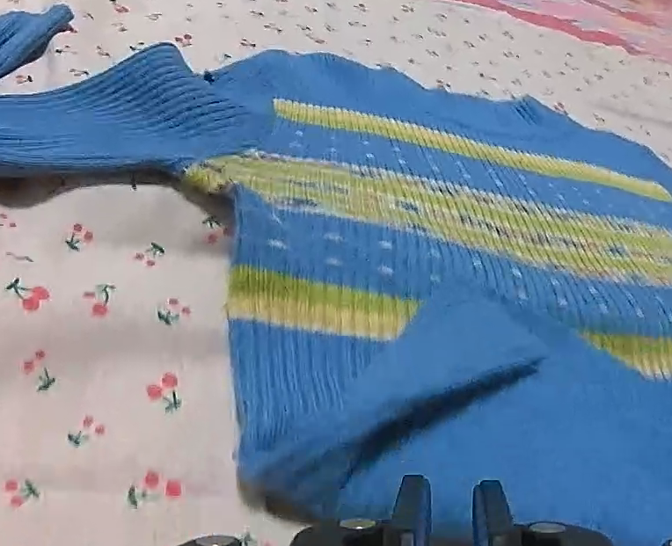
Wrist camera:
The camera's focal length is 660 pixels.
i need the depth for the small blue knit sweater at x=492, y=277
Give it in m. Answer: 0.295 m or so.
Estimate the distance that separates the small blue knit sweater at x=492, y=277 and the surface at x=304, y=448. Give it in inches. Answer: About 5.5 in.
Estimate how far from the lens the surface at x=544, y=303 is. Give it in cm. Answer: Roughly 29.6 cm from the viewpoint.
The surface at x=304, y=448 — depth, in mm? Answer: I'd estimate 195 mm.
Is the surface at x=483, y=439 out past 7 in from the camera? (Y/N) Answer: Y
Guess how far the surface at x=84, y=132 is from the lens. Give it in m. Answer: About 0.300 m from the camera.
